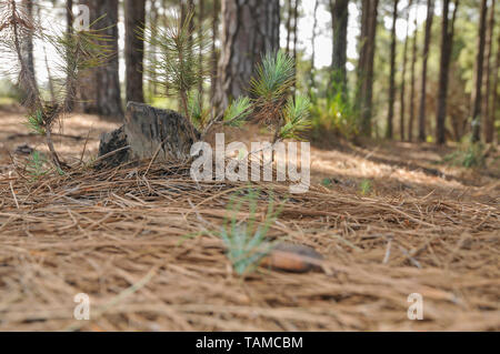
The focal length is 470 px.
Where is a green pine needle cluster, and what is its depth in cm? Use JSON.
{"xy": [178, 56], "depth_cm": 103.1}
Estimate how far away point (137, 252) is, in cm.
68.9
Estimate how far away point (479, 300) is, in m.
0.630
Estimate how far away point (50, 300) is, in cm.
61.1
